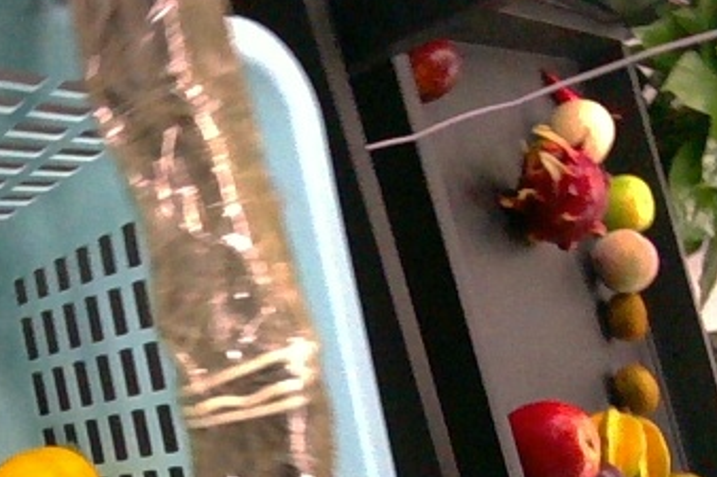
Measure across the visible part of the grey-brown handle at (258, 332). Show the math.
Actual span ~ 1.6 cm
Endpoints: (171, 353), (310, 321)
Span in the image = sqrt((310 - 171)**2 + (353 - 321)**2) = 143 px
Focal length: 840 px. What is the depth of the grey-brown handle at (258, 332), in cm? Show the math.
Distance from the camera = focal length * actual span / span in the image = 840 * 1.6 / 143 = 9.4 cm
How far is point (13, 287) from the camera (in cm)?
40.2
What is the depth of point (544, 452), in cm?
80.8
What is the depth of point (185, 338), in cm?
9.2
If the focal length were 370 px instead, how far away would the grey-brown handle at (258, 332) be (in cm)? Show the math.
Distance from the camera = focal length * actual span / span in the image = 370 * 1.6 / 143 = 4.1 cm
